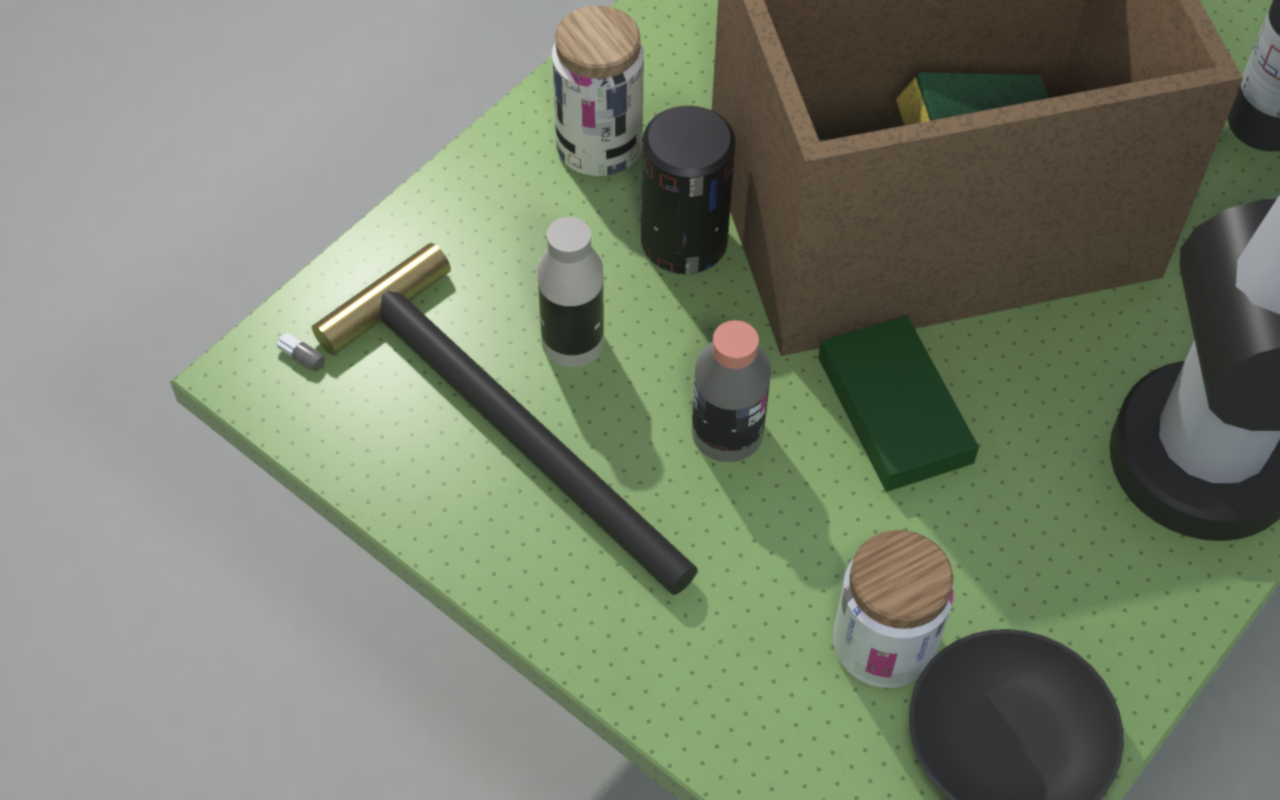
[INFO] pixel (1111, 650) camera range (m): 1.3
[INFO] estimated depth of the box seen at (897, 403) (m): 1.3
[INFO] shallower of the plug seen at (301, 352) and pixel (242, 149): plug seen at (301, 352)
